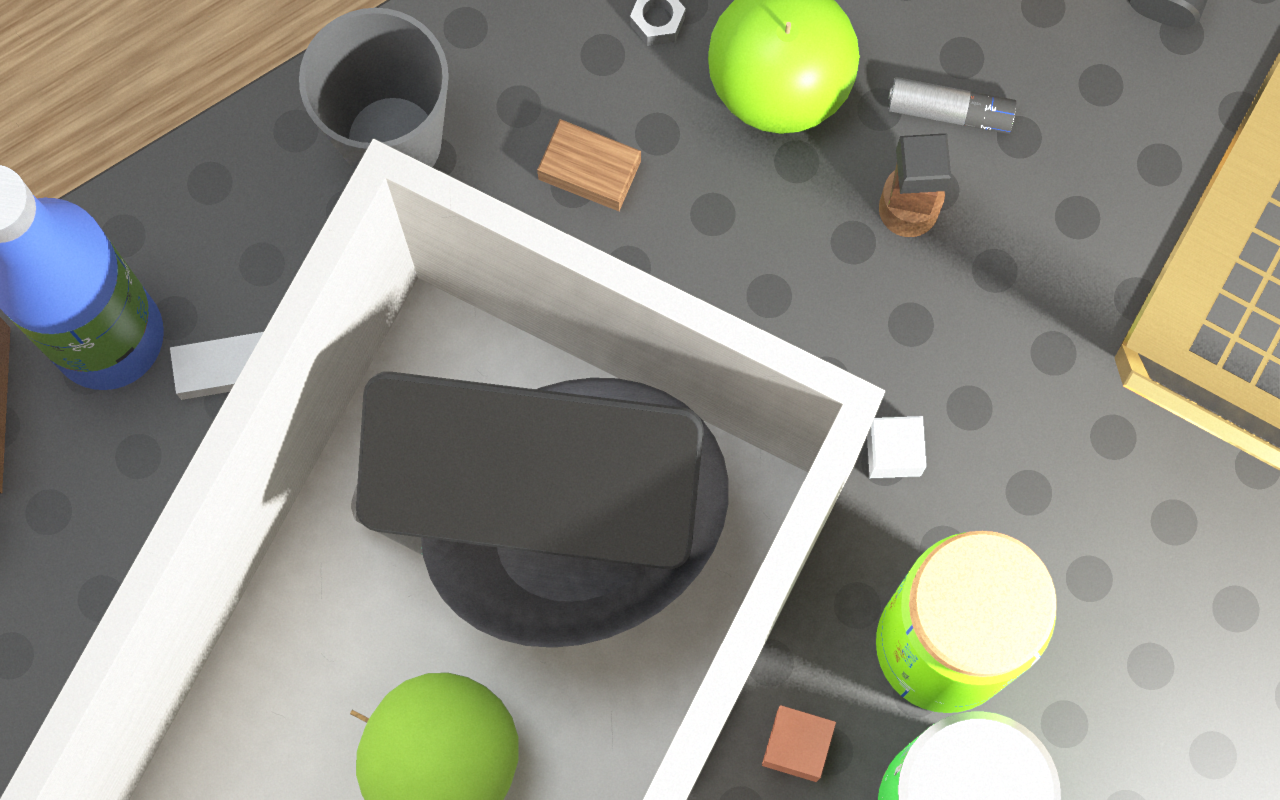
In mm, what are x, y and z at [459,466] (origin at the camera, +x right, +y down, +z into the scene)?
(-84, 31, 1139)

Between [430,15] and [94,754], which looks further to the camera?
[430,15]

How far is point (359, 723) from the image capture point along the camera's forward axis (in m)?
1.229

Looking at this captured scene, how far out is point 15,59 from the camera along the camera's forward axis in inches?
79.36

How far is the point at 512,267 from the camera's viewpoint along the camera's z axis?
3.802 feet

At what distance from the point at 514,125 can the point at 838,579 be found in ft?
0.969

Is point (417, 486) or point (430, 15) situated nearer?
point (417, 486)

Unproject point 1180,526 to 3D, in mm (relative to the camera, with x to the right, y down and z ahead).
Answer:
(276, 65, 1254)

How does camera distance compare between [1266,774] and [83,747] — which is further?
[1266,774]

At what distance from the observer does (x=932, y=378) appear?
1.272 m

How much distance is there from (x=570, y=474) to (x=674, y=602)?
13.8 cm

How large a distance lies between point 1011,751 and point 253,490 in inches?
14.71

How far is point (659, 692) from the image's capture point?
123.2 cm

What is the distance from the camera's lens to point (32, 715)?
123.3cm

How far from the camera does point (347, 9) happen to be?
6.645ft

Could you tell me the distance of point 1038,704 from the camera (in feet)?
4.047

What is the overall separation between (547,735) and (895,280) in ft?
0.976
